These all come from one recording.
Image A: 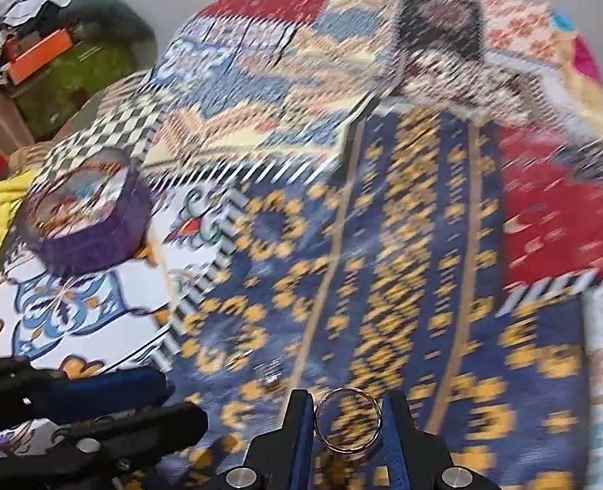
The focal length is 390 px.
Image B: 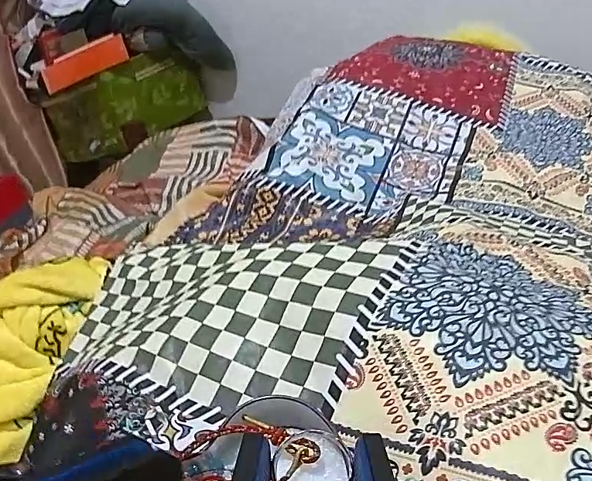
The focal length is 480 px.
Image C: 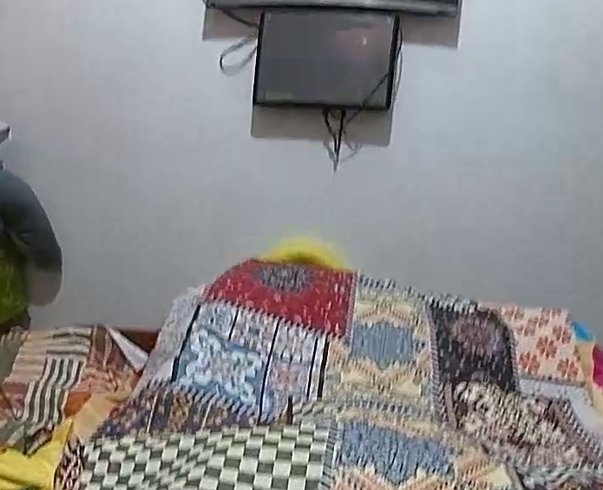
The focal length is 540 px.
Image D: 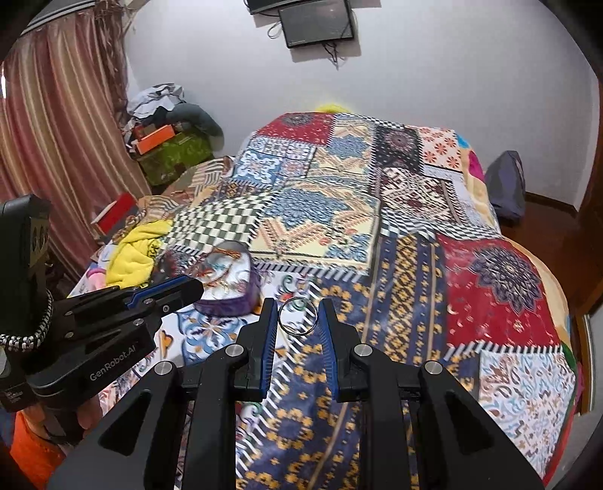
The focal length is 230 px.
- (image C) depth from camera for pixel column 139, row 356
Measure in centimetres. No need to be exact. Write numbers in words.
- one hundred seven centimetres
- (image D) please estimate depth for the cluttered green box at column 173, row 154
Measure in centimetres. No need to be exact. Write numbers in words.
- one hundred thirty-seven centimetres
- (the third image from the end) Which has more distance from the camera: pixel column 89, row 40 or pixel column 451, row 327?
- pixel column 89, row 40
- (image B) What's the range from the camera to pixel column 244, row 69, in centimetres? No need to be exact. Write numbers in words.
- one hundred sixty-six centimetres
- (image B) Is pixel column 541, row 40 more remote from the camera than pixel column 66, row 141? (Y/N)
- N
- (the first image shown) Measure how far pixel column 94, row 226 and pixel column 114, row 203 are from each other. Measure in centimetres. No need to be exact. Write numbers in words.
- two centimetres
